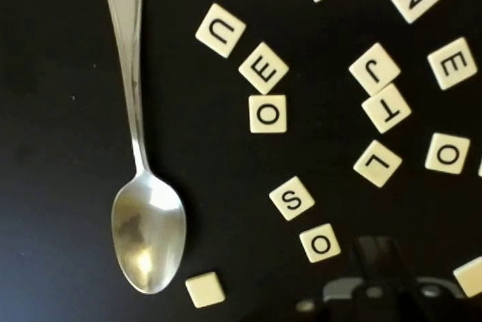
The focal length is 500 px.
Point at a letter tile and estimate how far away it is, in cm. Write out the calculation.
Position in the image: (378, 164)
Edge pixels: (366, 179), (388, 149)
Size in pixels = √((388 − 366)² + (179 − 149)²) = 37 px
Physical size ≈ 1.9 cm
Distance = focal length × physical size ÷ size in pixels = 500 × 1.9 ÷ 37 = 25.7 cm
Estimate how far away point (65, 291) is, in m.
0.30
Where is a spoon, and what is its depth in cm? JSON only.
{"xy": [149, 234], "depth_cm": 27.0}
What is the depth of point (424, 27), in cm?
24.0
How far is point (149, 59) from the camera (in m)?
0.25
